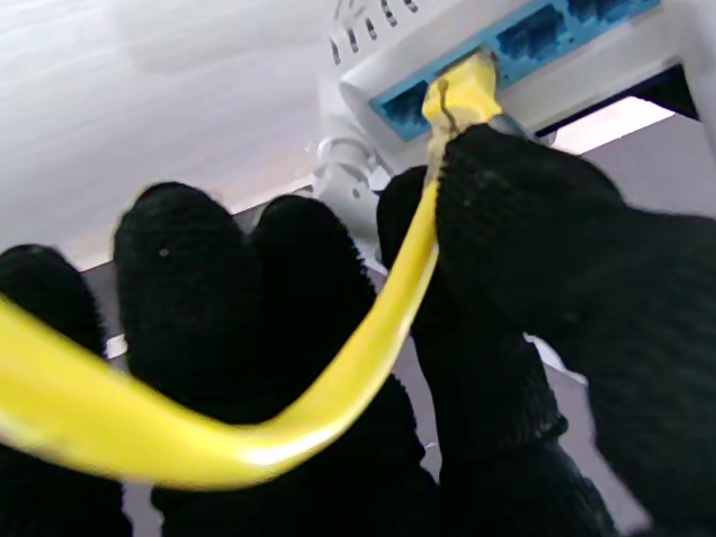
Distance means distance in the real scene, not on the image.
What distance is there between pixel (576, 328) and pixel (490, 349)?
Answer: about 4.6 cm
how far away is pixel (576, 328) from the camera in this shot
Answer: about 6.1 cm
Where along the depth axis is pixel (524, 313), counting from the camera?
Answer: about 6.8 cm
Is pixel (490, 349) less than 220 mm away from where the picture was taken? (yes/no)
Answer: yes
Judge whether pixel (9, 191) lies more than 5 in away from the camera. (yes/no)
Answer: yes
